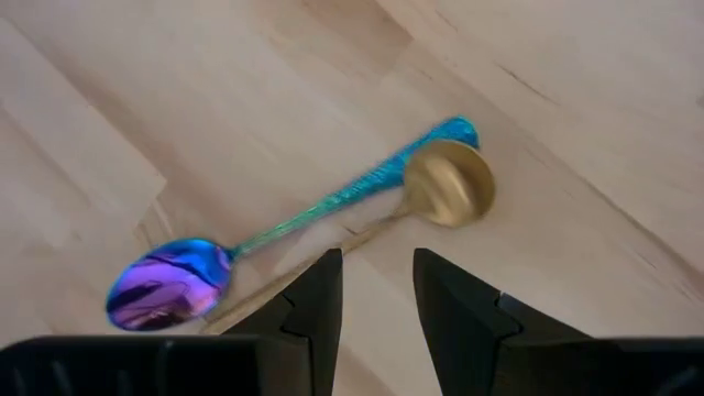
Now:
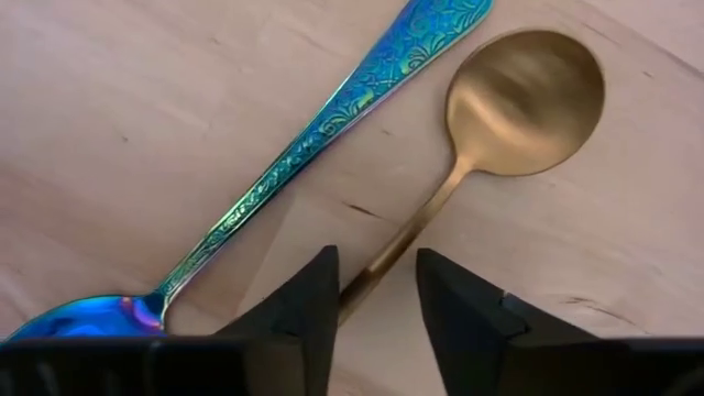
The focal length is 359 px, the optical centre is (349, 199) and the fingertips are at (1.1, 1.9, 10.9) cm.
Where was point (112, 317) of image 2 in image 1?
[208, 255]
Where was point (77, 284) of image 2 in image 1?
[196, 229]
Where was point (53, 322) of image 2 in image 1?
[177, 249]
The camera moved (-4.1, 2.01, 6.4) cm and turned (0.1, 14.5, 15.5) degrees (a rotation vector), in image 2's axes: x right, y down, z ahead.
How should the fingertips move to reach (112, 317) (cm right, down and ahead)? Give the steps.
In image 1: (208, 255)
Lens distortion: small
With the camera's turn undone = (208, 255) rotated by (-0.1, -14.5, -15.5) degrees = (115, 318)
Shift in x = 115 - 112 = 3 px, too small to triangulate
Depth by eye ~ 9.6 cm
Right of the camera = (x - centre x) * depth / focal length = (112 - 349) * 9.6 / 359 = -6.3 cm
Down from the camera = (y - centre y) * depth / focal length = (317 - 199) * 9.6 / 359 = 3.2 cm
From the fingertips = (right, down, depth) - fingertips = (-6.3, 3.2, 9.6) - (1.1, 1.9, 10.9) = (-7.4, 1.3, -1.3) cm
Between the fingers? no
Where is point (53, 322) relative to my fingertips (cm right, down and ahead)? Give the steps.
In image 1: (177, 249)
Lens distortion: small, but there's too little parallax to triangulate reliably
Depth by eye ~ 9.6 cm
Right of the camera = (x - centre x) * depth / focal length = (53 - 349) * 9.6 / 359 = -7.9 cm
Down from the camera = (y - centre y) * depth / focal length = (322 - 199) * 9.6 / 359 = 3.3 cm
From the fingertips = (right, down, depth) - fingertips = (-7.9, 3.3, 9.6) - (1.1, 1.9, 10.9) = (-9.0, 1.4, -1.3) cm
Between the fingers? no
